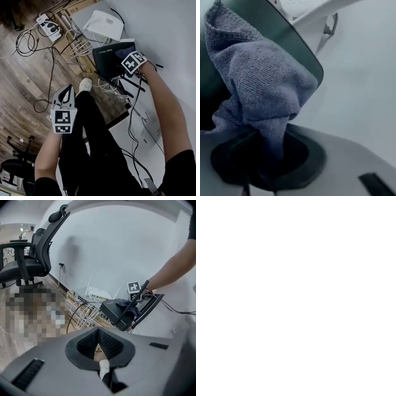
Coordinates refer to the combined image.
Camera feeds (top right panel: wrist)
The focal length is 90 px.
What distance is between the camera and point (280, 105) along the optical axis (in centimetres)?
8.7

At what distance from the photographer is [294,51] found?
0.088 m

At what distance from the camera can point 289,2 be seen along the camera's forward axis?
7.0 centimetres

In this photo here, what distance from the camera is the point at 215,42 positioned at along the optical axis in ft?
0.162

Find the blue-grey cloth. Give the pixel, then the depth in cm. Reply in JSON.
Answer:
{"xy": [258, 75], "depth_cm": 7.1}

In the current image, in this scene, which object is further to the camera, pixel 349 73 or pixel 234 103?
pixel 349 73

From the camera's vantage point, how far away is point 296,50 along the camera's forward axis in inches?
3.51

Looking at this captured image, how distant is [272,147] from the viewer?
0.092 metres

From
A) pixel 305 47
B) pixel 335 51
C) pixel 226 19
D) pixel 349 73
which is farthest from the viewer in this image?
pixel 335 51

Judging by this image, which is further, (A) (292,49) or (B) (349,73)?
(B) (349,73)

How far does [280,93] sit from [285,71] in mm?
23

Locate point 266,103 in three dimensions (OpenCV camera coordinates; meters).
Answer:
(-0.029, 0.006, 0.081)

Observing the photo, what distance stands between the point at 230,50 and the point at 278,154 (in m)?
0.120

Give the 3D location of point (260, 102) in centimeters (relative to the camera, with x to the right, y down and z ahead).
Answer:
(-3.4, 0.5, 7.9)

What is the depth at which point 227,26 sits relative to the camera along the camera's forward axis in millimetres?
48

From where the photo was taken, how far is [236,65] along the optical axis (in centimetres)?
6.3

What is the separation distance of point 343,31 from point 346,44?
0.044 m

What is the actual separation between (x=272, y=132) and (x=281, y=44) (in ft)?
0.285
